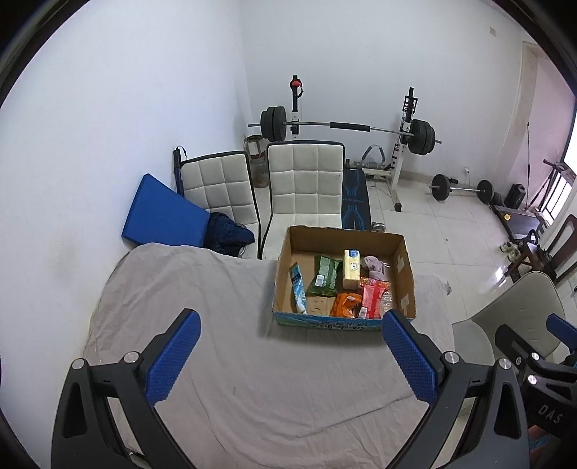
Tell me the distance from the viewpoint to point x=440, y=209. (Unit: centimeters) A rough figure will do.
The camera is 176 centimeters from point x=440, y=209.
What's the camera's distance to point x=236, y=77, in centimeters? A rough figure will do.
Its depth is about 139 centimeters.
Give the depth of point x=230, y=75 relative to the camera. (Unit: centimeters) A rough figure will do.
About 130 centimeters.
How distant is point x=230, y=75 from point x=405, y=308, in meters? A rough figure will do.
Close to 1.84 meters.
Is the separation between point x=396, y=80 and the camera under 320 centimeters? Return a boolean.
true
